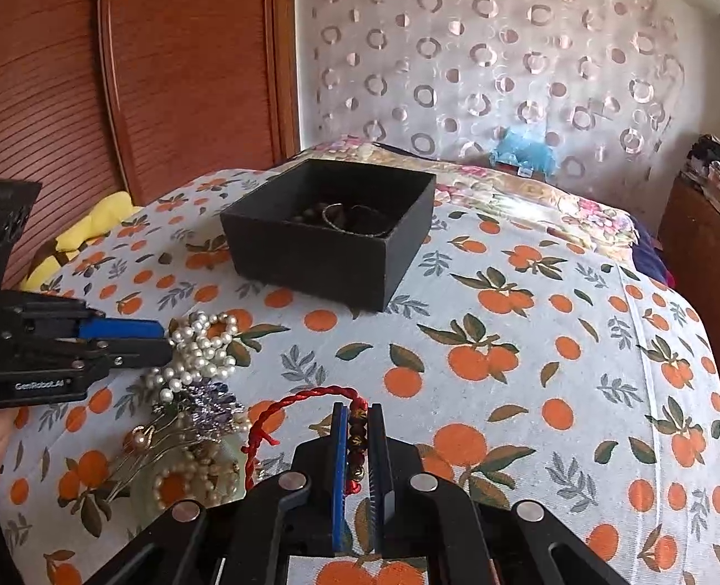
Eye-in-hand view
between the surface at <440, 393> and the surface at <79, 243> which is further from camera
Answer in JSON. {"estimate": "surface at <79, 243>"}
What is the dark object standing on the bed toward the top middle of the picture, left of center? An open black box
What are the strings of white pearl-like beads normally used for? They are normally worn as jewelry or decoration.
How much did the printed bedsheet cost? I can't tell its price from the photo.
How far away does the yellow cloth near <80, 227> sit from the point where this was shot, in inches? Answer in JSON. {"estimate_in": 20.1}
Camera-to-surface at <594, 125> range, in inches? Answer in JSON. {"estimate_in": 56.2}
